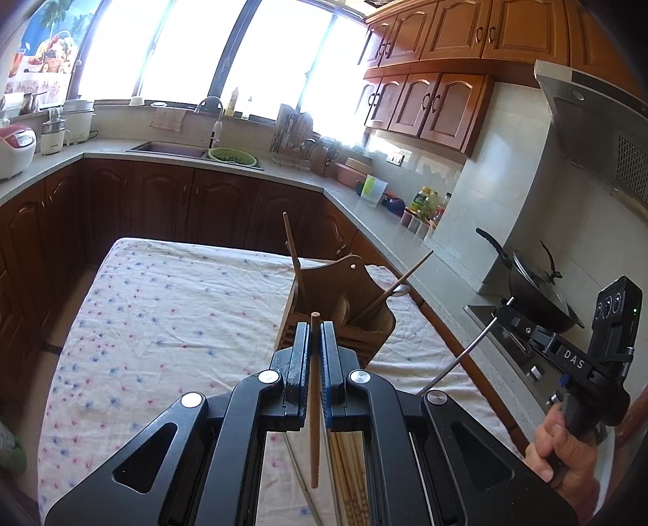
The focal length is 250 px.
Prompt: Which is closest to the camera between point [335, 321] and point [126, 167]? Answer in a sentence.
Response: Pretty sure it's point [335, 321].

Prompt: What's the distance to point [371, 259] from the camera position? Tell me briefly.
Response: Approximately 92 centimeters.

Prompt: Which one is closer up, point [153, 164] or point [476, 376]? Answer in a sentence.
Response: I'd say point [476, 376].

Prompt: Find the distance between point [126, 167] and point [371, 259]. Answer in a sentence.
Response: It's about 128 centimeters.

